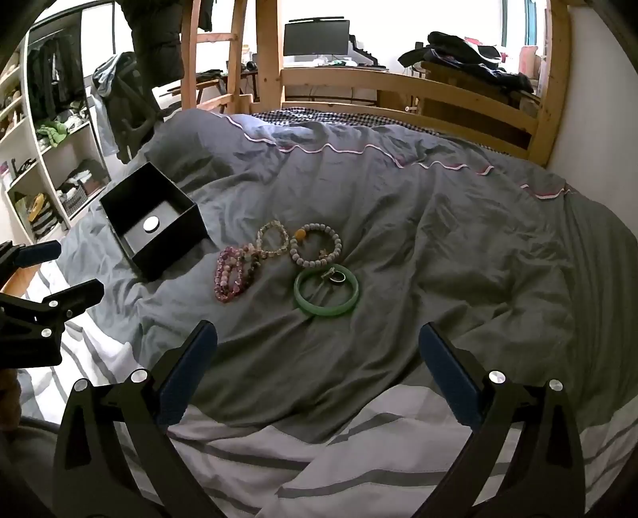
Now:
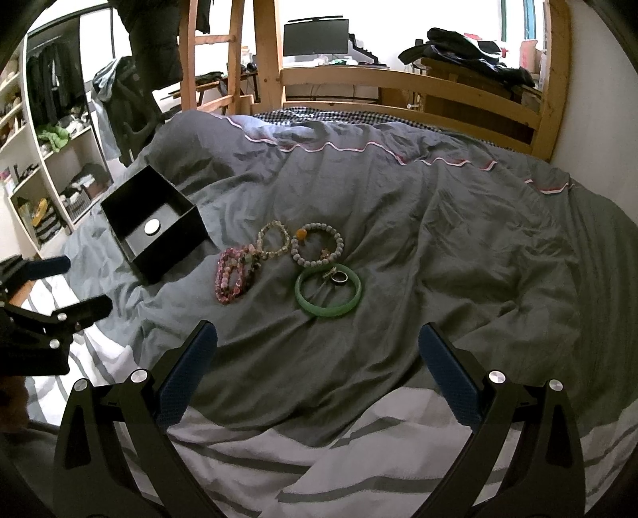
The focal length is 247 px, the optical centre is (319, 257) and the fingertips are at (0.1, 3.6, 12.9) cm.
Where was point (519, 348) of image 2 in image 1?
[513, 349]
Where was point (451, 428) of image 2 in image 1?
[446, 424]
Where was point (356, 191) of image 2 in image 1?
[354, 193]
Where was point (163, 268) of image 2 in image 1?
[162, 265]
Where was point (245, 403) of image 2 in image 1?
[245, 401]
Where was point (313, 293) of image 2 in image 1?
[312, 293]
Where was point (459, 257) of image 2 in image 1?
[455, 260]
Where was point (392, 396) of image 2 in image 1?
[389, 393]
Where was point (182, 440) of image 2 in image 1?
[181, 437]
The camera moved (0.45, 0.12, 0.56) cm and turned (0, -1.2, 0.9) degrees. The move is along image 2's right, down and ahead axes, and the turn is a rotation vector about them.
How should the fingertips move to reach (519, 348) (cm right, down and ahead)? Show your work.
Same point in image 1: (513, 349)
Lens distortion: too large to triangulate
Depth ≈ 15.1 cm
Right of the camera ≈ 17.5 cm
Down from the camera ≈ 8.0 cm
From the fingertips = (right, down, depth) - fingertips = (17.5, 8.0, 15.1) - (0.1, 3.6, 12.9) = (17.4, 4.4, 2.2) cm
Would closing now pinch that exact spot? no
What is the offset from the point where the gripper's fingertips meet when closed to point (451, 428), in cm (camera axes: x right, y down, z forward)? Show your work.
Same point in image 1: (446, 424)
Lens distortion: too large to triangulate
Depth ≈ 12.1 cm
Right of the camera ≈ 9.1 cm
Down from the camera ≈ 11.8 cm
From the fingertips = (right, down, depth) - fingertips = (9.1, 11.8, 12.1) - (0.1, 3.6, 12.9) = (9.0, 8.2, -0.8) cm
Would closing now pinch that exact spot? no
